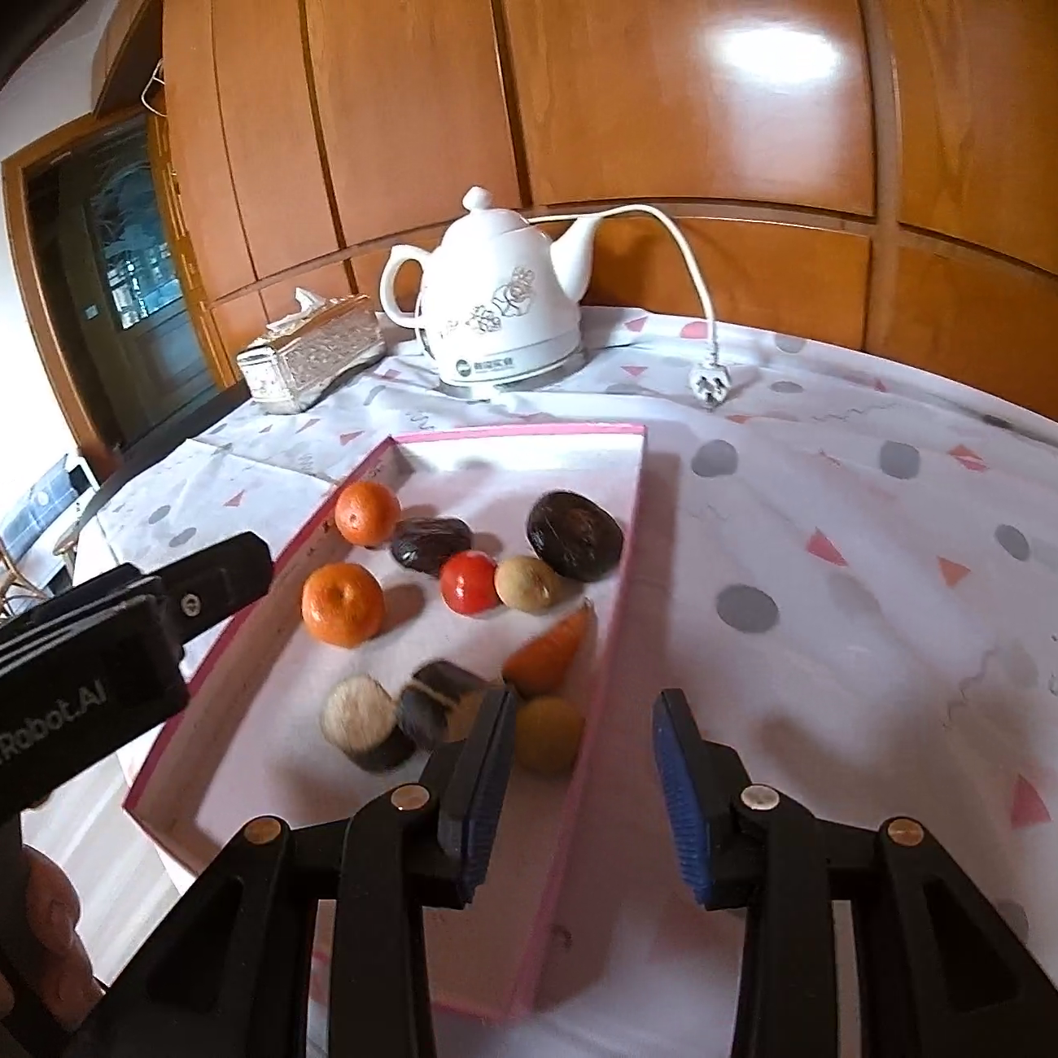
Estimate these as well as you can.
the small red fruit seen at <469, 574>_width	2.5 centimetres
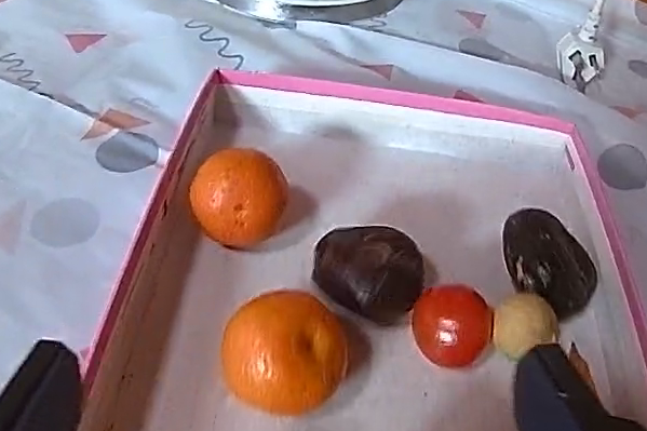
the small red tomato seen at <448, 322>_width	2.9 centimetres
